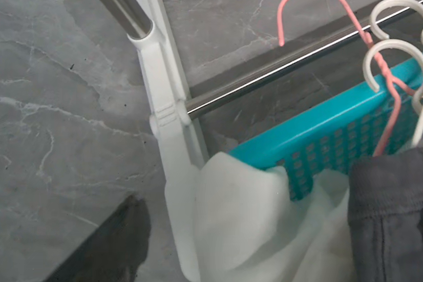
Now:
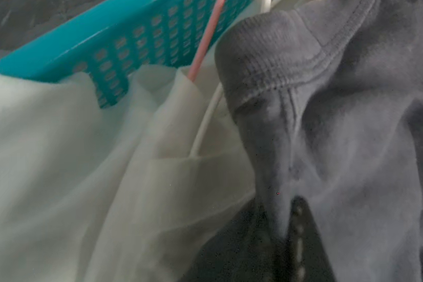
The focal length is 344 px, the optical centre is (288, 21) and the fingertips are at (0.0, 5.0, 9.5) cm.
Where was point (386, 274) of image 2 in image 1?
out of view
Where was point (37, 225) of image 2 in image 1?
out of view
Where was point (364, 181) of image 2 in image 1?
out of view
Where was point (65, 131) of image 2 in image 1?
[266, 211]
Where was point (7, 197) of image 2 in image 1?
[226, 251]
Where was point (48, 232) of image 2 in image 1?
out of view
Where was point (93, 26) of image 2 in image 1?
[292, 132]
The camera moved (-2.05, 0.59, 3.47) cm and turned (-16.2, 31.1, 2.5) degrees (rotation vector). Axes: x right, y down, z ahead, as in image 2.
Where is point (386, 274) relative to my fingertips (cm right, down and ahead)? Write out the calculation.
Same point in image 1: out of view, so can't triangulate
Estimated depth ~ 12.6 cm
Right of the camera ~ 3.6 cm
Down from the camera ~ 8.7 cm
From the fingertips = (right, down, depth) - fingertips = (3.6, 8.7, 12.6) - (0.0, 5.0, 9.5) = (3.6, 3.7, 3.1) cm
Would the fingertips close on that exact spot? no
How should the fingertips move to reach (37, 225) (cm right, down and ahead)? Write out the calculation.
Same point in image 1: out of view, so can't triangulate
Estimated depth ~ 12.5 cm
Right of the camera ~ -9.1 cm
Down from the camera ~ 7.0 cm
From the fingertips = (right, down, depth) - fingertips = (-9.1, 7.0, 12.5) - (0.0, 5.0, 9.5) = (-9.1, 2.0, 3.0) cm
Would the fingertips close on that exact spot? no
